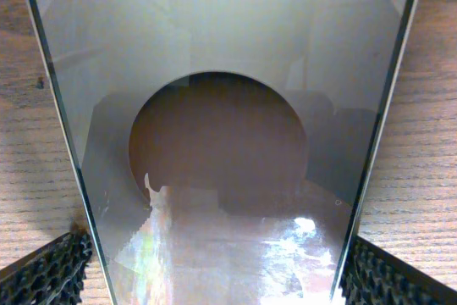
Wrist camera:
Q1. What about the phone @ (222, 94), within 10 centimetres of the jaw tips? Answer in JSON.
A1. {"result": true}

